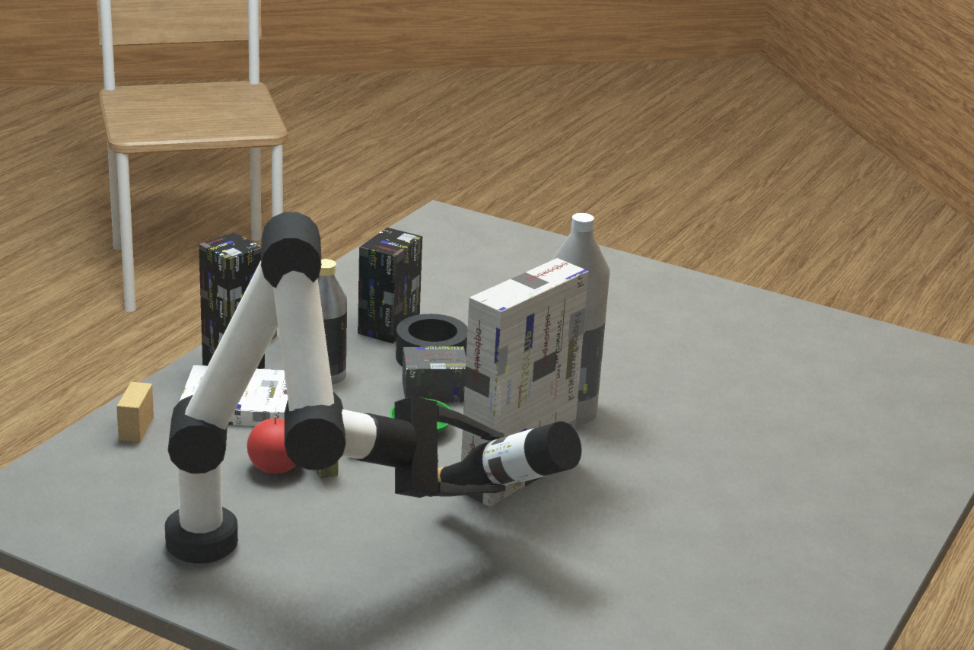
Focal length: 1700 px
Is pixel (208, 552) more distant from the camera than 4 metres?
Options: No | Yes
No
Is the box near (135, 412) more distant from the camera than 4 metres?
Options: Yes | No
No
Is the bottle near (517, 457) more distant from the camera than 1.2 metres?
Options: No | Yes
Yes
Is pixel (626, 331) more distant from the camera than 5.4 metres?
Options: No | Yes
No
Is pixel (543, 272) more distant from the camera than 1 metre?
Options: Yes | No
Yes
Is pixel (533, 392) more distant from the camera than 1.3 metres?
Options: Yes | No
Yes
